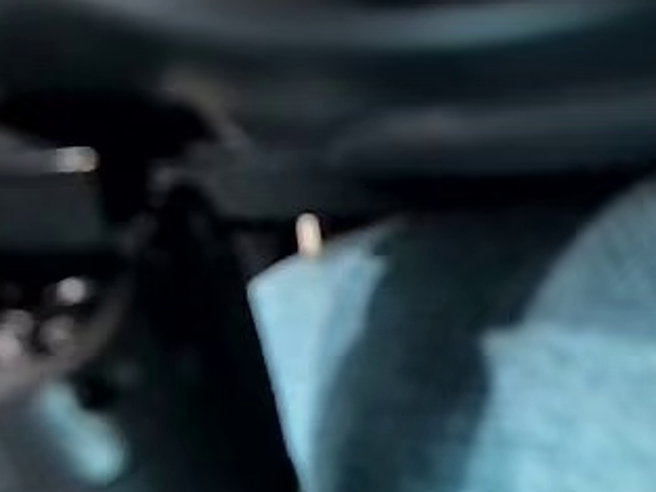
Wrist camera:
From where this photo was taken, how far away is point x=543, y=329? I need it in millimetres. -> The depth is 69 millimetres.
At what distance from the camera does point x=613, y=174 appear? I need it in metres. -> Depth: 0.065 metres.
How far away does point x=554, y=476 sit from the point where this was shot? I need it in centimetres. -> That's 6.6 centimetres.
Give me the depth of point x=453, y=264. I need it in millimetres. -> About 81 millimetres.
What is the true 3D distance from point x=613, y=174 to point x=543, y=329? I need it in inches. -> ~0.7 inches
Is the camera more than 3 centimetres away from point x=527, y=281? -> Yep.
